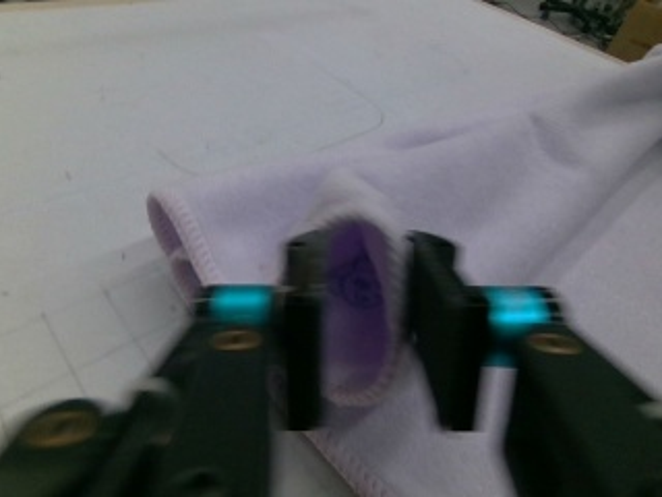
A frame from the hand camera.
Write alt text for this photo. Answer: A black two-fingered gripper at the stitched edge of a pale lavender cloth on a white surface.
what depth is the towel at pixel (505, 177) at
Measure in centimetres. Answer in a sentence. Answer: The towel at pixel (505, 177) has a depth from the camera of 21.5 centimeters.
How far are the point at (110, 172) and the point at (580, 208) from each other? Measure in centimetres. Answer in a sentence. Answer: A straight line from the point at (110, 172) to the point at (580, 208) would be 23.2 centimeters long.
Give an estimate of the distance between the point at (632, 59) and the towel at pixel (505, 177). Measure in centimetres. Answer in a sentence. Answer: A straight line from the point at (632, 59) to the towel at pixel (505, 177) would be 282.0 centimeters long.
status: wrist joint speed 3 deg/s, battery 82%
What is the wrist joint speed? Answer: 3 deg/s
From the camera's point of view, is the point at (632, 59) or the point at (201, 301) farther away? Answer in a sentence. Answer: Of the pair the point at (201, 301) and the point at (632, 59), the one farther out is the point at (632, 59).
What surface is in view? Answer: A white tabletop with thin dark lines
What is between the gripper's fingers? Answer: A folded edge of the cloth is between the gripper's two fingers.
